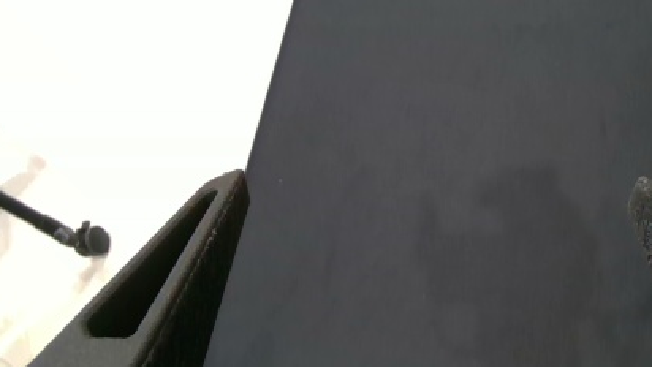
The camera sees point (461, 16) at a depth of 45cm.
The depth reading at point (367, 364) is 36cm.
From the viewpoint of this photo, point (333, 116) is 45cm away.
